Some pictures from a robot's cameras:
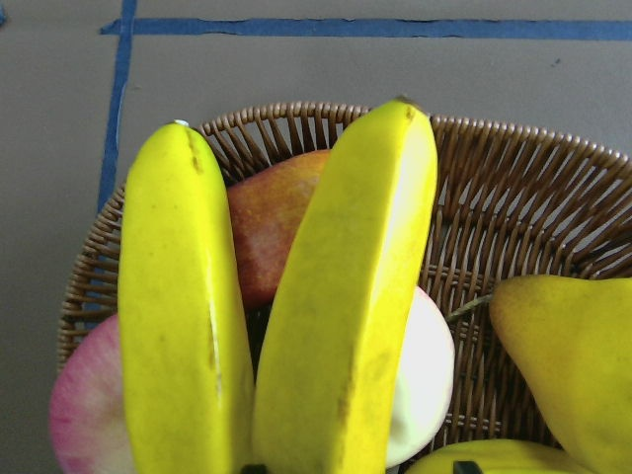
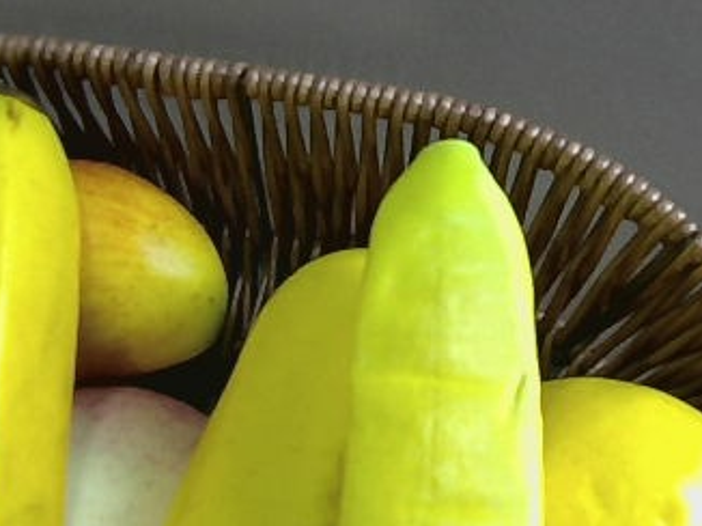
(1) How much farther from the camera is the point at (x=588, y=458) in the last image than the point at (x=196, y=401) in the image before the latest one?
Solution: 4 cm
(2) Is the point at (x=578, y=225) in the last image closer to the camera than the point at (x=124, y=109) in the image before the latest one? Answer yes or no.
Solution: yes
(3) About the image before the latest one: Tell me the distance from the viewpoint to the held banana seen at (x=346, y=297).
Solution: ~13 cm
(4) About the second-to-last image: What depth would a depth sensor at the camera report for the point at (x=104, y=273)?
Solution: ~23 cm
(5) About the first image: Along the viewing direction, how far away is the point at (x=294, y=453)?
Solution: ~13 cm
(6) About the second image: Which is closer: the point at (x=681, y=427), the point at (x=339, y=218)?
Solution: the point at (x=681, y=427)
